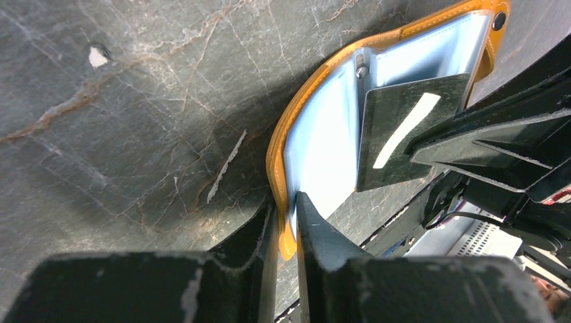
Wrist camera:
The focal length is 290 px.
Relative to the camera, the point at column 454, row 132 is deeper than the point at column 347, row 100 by one inch.
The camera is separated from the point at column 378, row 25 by six inches.
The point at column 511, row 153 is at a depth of seven inches.
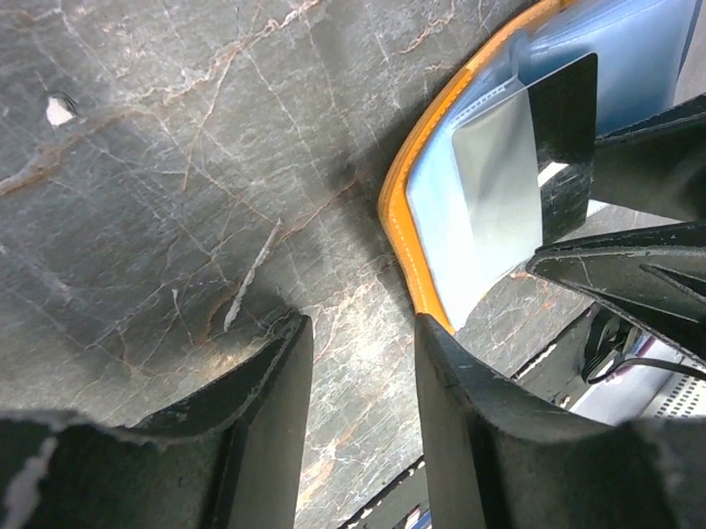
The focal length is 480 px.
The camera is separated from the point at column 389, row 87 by five inches.
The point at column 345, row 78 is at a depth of five inches.
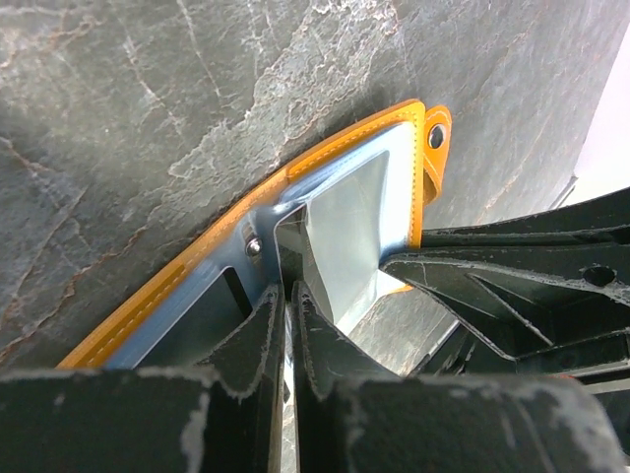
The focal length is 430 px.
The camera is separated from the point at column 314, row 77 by five inches.
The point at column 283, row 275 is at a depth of six inches.
